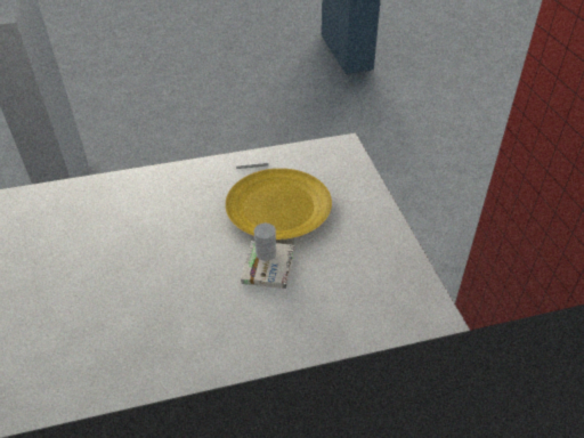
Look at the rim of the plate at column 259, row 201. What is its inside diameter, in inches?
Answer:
Around 6.5 in.
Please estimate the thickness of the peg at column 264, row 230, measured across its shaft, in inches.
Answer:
Around 1.2 in.
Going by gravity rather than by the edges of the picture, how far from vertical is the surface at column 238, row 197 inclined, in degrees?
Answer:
Around 70°.
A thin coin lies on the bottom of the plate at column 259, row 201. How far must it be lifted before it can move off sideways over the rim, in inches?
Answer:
Around 0.4 in.
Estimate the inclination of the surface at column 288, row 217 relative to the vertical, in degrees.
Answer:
Around 90°.
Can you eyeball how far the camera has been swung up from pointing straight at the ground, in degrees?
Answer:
Around 47°.
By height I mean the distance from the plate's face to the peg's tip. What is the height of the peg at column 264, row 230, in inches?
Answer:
Around 1.8 in.
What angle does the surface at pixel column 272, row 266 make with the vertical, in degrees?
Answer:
Around 89°.
